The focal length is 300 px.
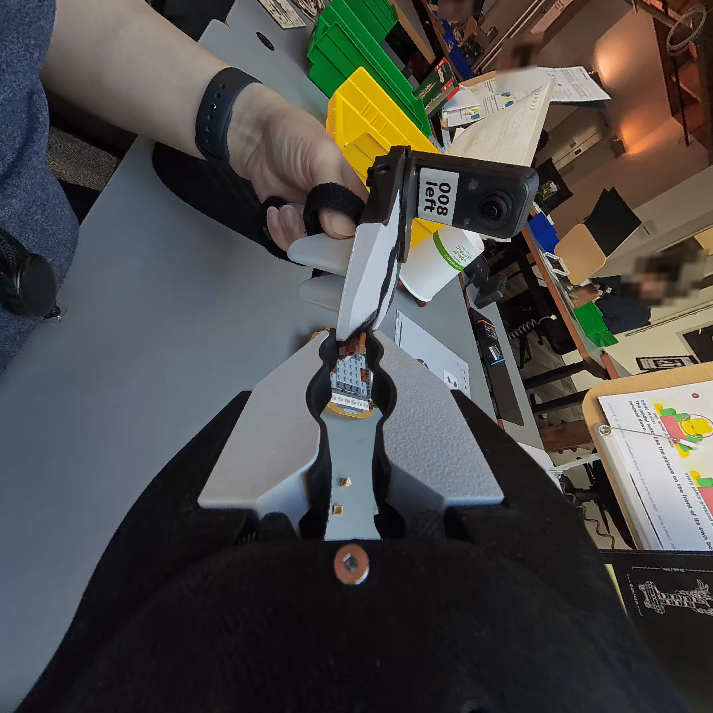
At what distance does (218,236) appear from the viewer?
0.966 ft

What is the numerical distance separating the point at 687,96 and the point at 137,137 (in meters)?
7.81

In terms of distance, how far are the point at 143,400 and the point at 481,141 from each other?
2.158 feet

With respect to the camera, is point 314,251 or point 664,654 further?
point 664,654

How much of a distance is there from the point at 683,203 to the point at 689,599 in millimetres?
5738

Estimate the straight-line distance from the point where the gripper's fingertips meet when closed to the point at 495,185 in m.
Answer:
0.14

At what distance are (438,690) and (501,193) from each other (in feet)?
0.78

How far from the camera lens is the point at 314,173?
0.624 ft

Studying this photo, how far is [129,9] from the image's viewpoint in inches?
7.90

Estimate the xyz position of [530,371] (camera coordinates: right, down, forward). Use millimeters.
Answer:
(1721, 145, 2959)

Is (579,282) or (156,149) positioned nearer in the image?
(156,149)

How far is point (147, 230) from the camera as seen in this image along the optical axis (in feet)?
0.82

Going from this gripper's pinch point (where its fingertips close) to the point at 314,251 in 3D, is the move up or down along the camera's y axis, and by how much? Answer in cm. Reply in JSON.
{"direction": "up", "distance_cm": 4.6}

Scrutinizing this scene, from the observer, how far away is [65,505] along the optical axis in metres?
0.16

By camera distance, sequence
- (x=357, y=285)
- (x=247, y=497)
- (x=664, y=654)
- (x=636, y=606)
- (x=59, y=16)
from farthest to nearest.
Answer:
(x=636, y=606)
(x=664, y=654)
(x=59, y=16)
(x=357, y=285)
(x=247, y=497)

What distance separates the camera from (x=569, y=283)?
2027mm

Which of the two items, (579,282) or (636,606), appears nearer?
(636,606)

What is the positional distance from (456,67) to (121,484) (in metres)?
4.60

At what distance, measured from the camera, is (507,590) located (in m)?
0.05

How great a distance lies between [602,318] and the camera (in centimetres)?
192.9

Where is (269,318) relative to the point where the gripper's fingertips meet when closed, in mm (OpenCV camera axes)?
(-84, -24, 141)

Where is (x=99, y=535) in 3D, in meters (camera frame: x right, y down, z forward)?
(-0.139, 0.097, 0.162)

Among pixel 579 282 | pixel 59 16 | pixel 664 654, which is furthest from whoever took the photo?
pixel 579 282

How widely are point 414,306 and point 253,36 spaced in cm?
54.8

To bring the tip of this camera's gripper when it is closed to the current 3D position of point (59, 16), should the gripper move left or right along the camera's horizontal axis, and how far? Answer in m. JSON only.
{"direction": "left", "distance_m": 0.188}

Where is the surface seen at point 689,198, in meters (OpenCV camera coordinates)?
(4.233, -2.009, 3.804)

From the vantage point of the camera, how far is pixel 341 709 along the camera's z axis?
1.46 inches
